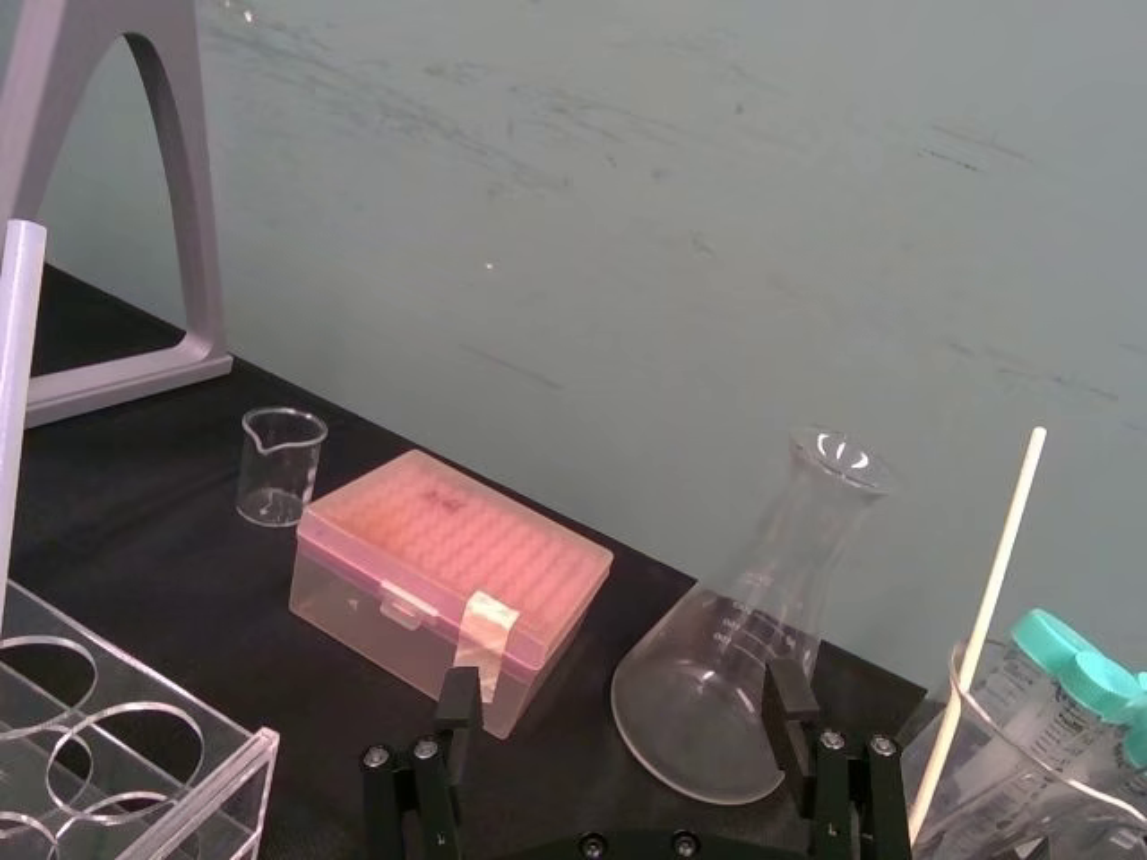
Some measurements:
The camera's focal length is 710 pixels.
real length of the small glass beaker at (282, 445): 0.060 m
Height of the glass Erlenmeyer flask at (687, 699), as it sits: 0.146 m
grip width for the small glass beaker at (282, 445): 0.033 m
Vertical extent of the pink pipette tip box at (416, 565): 0.056 m
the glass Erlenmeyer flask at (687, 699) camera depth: 0.287 m
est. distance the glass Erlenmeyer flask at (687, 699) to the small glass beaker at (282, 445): 0.232 m
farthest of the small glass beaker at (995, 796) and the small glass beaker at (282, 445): the small glass beaker at (282, 445)
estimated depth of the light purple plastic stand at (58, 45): 0.292 m
